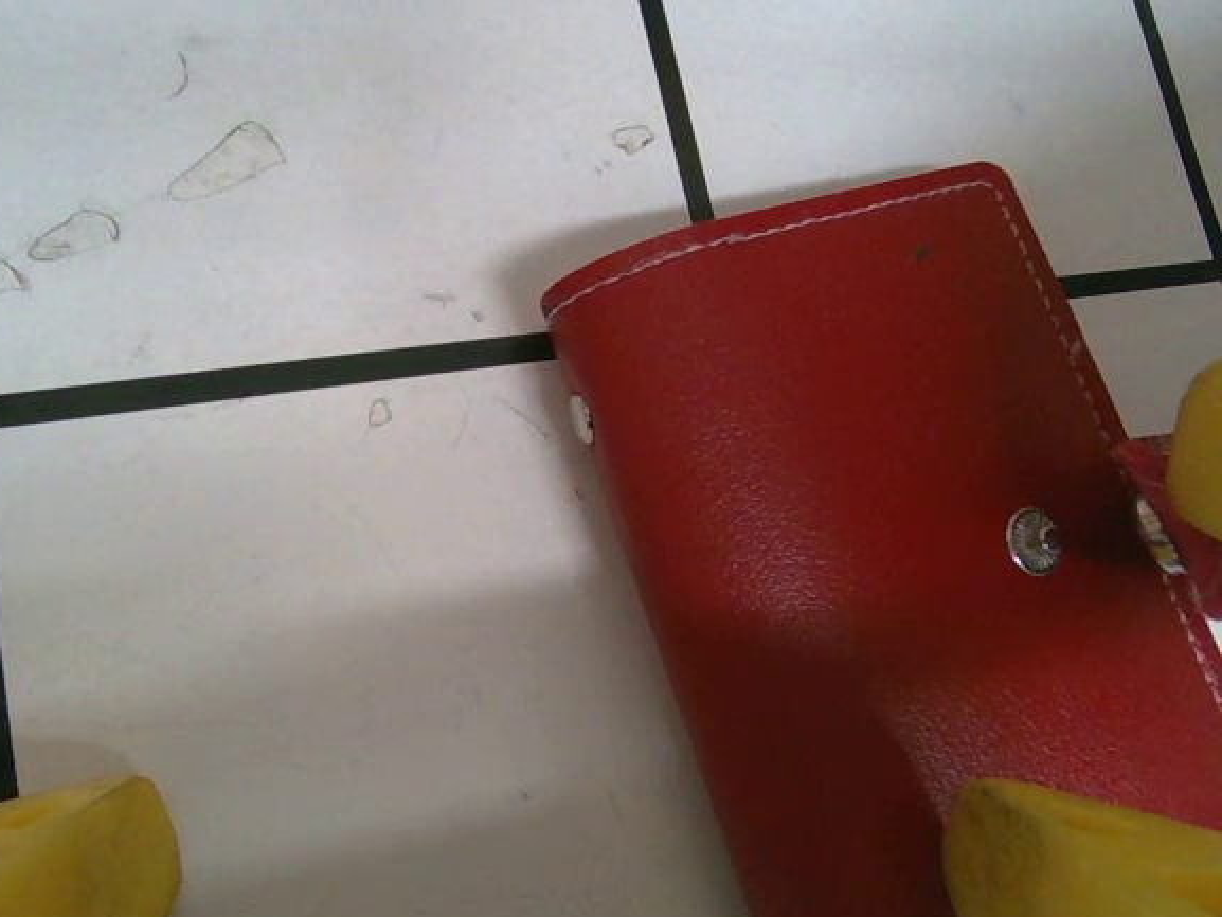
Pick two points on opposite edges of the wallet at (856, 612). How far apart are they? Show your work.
Real size ≈ 6.6 cm
Edge pixels: (670, 679), (1131, 516)
Size in pixels = √((1131 − 670)² + (679 − 516)²) = 489 px
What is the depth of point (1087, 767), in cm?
10.2
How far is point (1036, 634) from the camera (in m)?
0.103
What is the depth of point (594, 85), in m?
0.123
